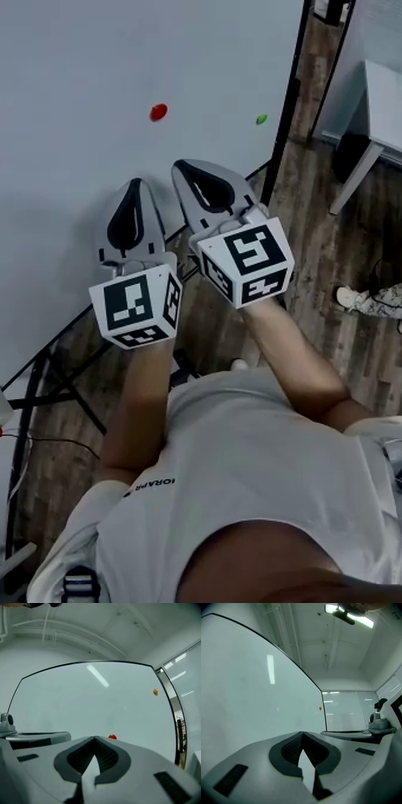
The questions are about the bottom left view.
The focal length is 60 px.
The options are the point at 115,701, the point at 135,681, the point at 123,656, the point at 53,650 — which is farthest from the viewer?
the point at 123,656

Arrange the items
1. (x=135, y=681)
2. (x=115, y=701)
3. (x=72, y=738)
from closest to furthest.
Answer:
(x=72, y=738), (x=115, y=701), (x=135, y=681)

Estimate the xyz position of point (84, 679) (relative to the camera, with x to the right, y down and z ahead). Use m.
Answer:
(-0.080, -0.124, 0.302)

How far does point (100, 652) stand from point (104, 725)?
2149 mm

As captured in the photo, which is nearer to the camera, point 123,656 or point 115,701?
point 115,701

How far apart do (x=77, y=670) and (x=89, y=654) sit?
6.311ft

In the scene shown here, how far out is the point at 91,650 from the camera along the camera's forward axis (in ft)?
5.490

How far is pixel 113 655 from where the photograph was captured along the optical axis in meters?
1.779

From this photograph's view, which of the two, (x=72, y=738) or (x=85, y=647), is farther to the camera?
(x=85, y=647)

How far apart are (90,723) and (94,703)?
0.264 ft

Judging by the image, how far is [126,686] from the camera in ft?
0.939

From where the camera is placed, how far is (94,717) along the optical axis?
0.229m

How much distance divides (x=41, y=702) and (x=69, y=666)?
0.901ft

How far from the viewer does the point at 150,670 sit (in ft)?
1.157

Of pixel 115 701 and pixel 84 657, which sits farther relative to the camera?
pixel 84 657

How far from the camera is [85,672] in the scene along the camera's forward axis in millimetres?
321

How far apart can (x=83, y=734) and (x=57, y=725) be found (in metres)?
0.110

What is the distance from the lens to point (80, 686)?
28.3 centimetres

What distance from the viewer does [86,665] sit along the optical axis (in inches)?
13.65

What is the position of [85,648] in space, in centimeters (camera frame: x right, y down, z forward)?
(-44.5, -172.4, 159.0)

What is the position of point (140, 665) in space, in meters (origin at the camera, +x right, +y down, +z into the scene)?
(0.284, -0.261, 0.367)

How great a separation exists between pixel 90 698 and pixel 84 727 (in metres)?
0.117

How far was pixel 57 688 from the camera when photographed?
0.280 metres
